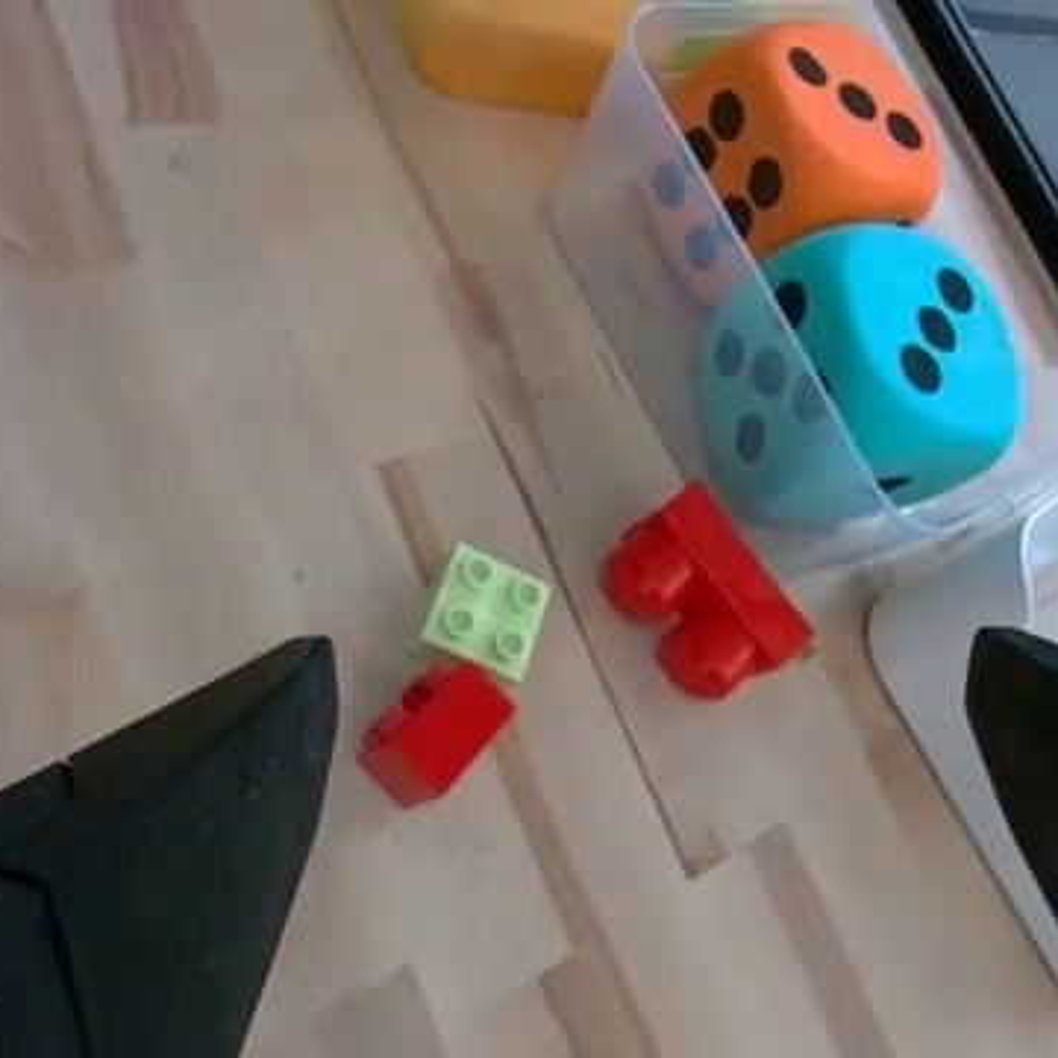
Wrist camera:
A crop window starts centred on the image; to bring it closer to the dice at <900, 357>, should it slide right or left?
Answer:
Right.
If you read the photo like a line of English text, does the orange die at <803, 116> come before or after the middle?
Answer:
After.
In pixel coordinates, is x of the orange die at <803, 116> minus x of the small red block at <430, 736> negative or positive?
Answer:
Positive.
Pulling the dice at <900, 357> toward the side edge of the photo it's closest to: left or right?
Answer:
Right.
